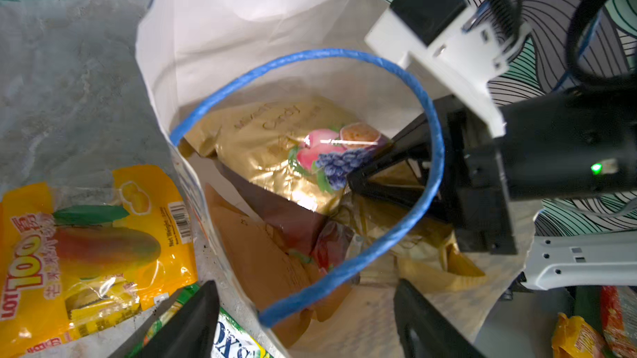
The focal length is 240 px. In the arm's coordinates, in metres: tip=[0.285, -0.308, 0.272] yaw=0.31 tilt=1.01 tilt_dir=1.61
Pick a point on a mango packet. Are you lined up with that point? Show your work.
Mango packet: at (85, 257)
Going straight down, the gripper lands at: (224, 291)
Error right in the picture ≈ -0.133 m
Error up in the picture ≈ 0.027 m
Picture right, in the arm's axes = (cos(yaw), sin(yaw)) = (cos(0.31), sin(0.31)) = (0.952, 0.305)
Picture up, in the arm's axes = (-sin(yaw), cos(yaw)) = (-0.305, 0.952)
Move = error right × picture right + error up × picture up = -0.133 × (0.952, 0.305) + 0.027 × (-0.305, 0.952) = (-0.135, -0.015) m
New position = tip + move = (0.285, -0.308) + (-0.135, -0.015) = (0.150, -0.323) m
Distance to move = √((-0.135)² + (-0.015)²) = 0.136 m
Lined up (within 0.02 m)? 0.136 ≥ 0.02, so no
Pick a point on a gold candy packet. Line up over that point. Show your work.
Gold candy packet: at (266, 149)
Going straight down, the gripper lands at: (224, 291)
Error right in the picture ≈ -0.008 m (measured in the arm's xy plane; from this camera angle, the point appears right of the landing spot)
Error up in the picture ≈ 0.082 m
Picture right, in the arm's axes = (cos(yaw), sin(yaw)) = (cos(0.31), sin(0.31)) = (0.952, 0.305)
Picture up, in the arm's axes = (-sin(yaw), cos(yaw)) = (-0.305, 0.952)
Move = error right × picture right + error up × picture up = -0.008 × (0.952, 0.305) + 0.082 × (-0.305, 0.952) = (-0.033, 0.076) m
New position = tip + move = (0.285, -0.308) + (-0.033, 0.076) = (0.252, -0.232) m
Distance to move = √((-0.033)² + 0.076²) = 0.083 m
Lined up already (within 0.02 m)? 0.083 ≥ 0.02, so no
